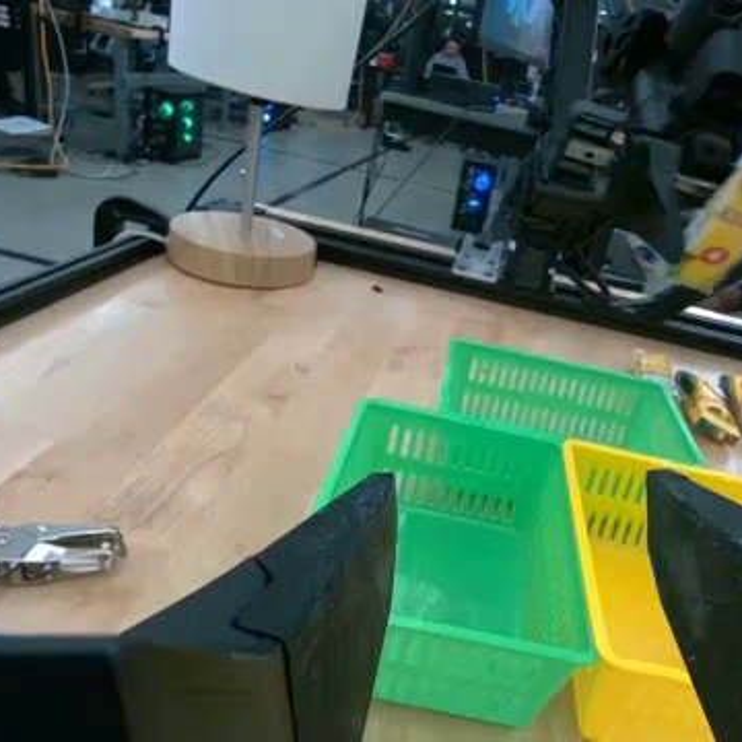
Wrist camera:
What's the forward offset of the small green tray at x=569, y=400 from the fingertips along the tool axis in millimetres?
344

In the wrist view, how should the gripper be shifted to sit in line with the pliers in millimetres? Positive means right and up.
[-188, -103]

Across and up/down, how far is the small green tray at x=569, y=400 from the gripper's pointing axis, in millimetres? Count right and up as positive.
[70, -120]

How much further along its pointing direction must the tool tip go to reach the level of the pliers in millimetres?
131

